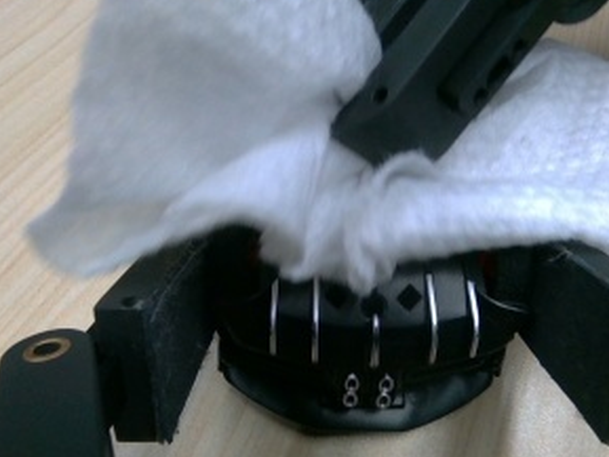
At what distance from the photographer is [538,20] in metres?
0.077

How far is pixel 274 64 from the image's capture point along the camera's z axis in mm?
64

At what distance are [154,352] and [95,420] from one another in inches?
0.62

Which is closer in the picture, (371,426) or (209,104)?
(209,104)

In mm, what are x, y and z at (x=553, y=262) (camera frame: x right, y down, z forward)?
(43, 6, 76)

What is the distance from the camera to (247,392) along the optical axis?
9.1 cm

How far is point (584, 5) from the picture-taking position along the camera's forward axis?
7.7cm

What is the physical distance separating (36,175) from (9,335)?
56mm

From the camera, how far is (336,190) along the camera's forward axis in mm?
84

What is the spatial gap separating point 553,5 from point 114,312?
0.085 meters

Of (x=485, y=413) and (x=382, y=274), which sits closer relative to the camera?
(x=382, y=274)

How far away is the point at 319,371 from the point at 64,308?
0.273ft

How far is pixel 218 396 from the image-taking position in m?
0.113

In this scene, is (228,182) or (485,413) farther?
(485,413)

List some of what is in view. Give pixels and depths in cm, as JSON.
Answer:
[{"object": "white wipe", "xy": [534, 180], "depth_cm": 8.6}]

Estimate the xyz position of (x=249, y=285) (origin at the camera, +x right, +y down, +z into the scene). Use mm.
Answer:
(-10, 10, 85)

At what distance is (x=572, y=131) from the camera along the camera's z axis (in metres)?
0.089

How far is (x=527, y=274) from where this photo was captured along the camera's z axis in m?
0.081
